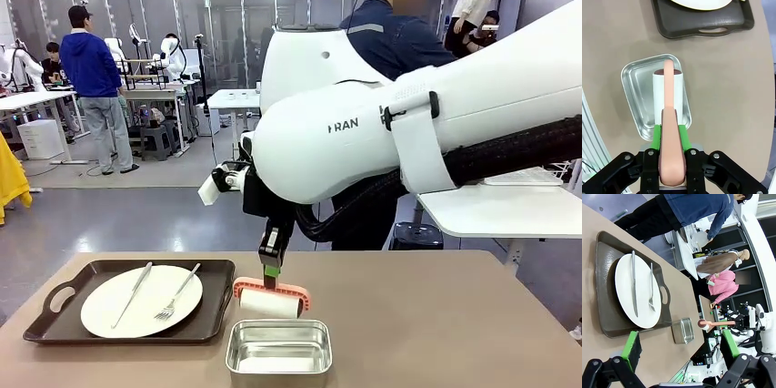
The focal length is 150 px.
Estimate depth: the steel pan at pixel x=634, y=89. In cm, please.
32.3 cm
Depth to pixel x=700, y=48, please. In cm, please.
36.4 cm
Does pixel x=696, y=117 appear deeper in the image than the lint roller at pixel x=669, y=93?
yes
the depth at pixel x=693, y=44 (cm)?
35.8 cm
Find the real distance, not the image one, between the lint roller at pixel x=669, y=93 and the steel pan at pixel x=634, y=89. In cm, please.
18.3 cm
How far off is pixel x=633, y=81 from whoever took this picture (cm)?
31.5 cm
